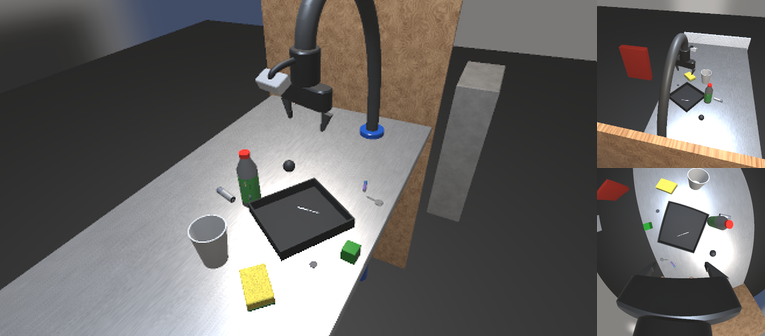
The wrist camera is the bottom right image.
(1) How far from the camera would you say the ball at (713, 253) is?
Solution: 39.1 cm
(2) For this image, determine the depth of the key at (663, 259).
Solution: 45.8 cm
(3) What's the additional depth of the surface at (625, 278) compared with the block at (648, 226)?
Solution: 145.5 cm
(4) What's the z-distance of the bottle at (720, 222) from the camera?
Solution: 23.0 cm
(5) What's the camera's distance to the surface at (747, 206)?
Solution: 28.5 cm
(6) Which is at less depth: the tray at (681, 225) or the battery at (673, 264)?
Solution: the tray
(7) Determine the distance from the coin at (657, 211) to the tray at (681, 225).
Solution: 14.8 cm
